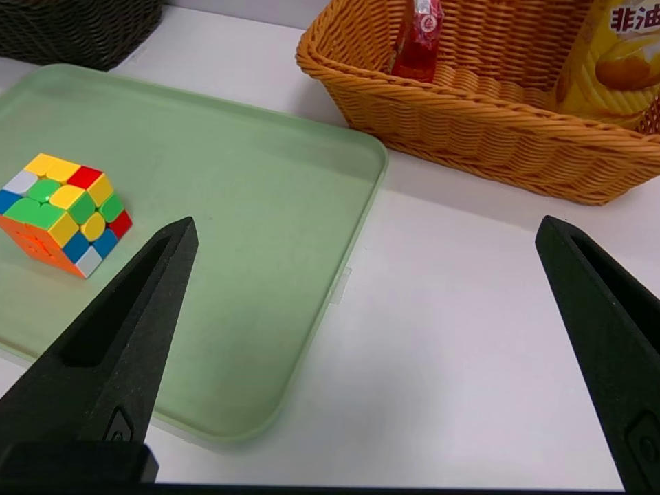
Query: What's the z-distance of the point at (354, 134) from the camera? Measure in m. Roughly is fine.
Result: 0.39
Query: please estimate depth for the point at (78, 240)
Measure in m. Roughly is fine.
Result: 0.30
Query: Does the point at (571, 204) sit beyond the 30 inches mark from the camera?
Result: No
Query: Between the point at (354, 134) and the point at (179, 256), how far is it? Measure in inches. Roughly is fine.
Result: 12
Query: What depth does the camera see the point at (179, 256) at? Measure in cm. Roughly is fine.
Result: 11
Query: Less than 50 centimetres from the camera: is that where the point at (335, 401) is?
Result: Yes
